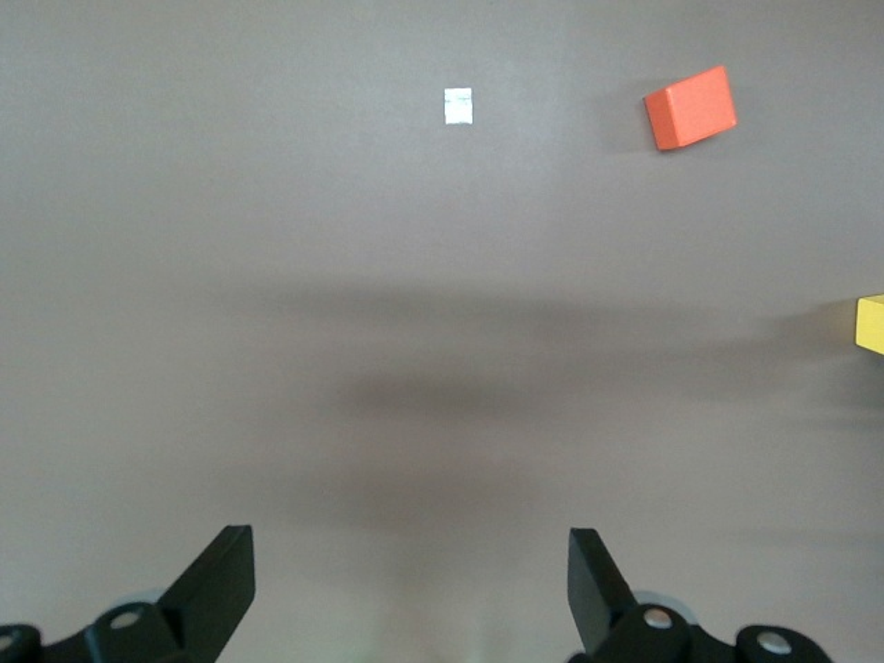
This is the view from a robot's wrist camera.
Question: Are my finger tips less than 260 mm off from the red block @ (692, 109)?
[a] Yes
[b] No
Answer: [b] No

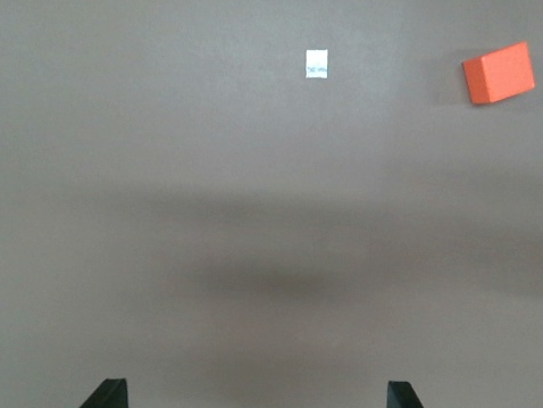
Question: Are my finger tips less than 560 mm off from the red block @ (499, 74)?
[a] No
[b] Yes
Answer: [b] Yes

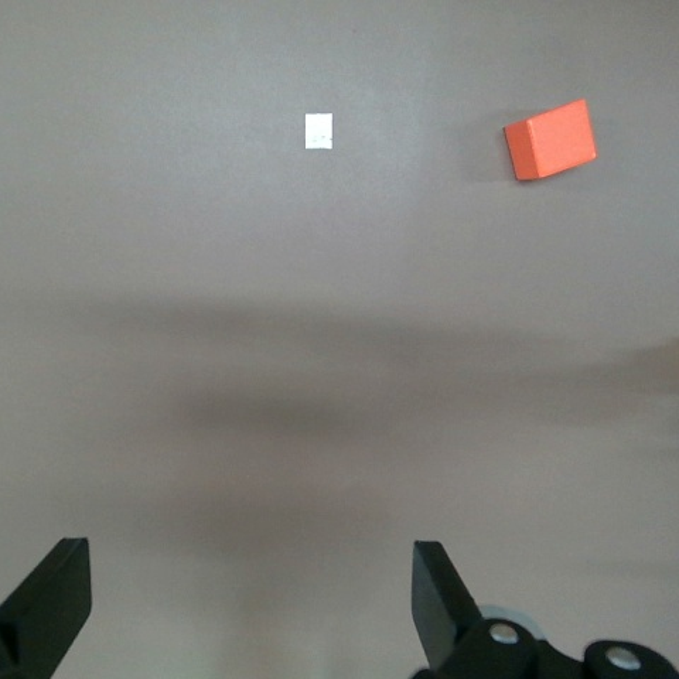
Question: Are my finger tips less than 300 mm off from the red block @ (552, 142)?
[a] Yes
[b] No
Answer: [b] No

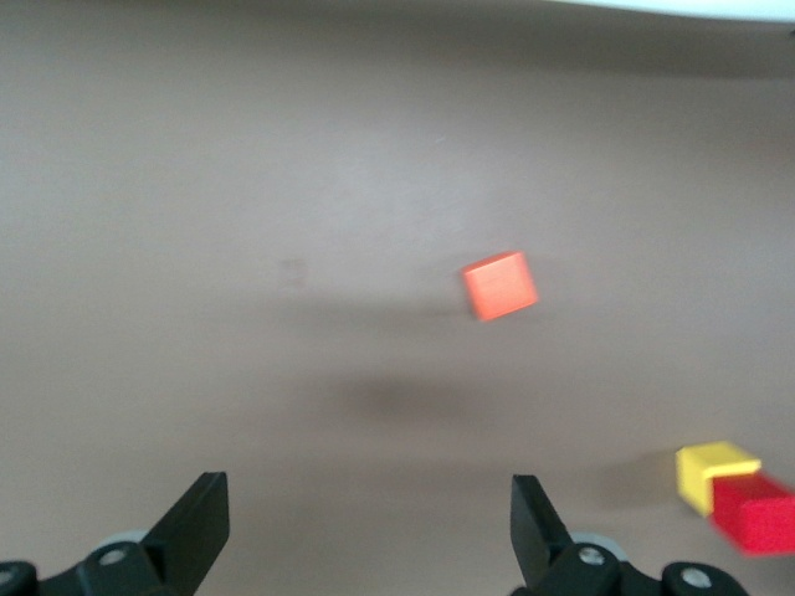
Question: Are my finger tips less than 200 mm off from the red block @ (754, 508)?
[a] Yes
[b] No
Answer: [b] No

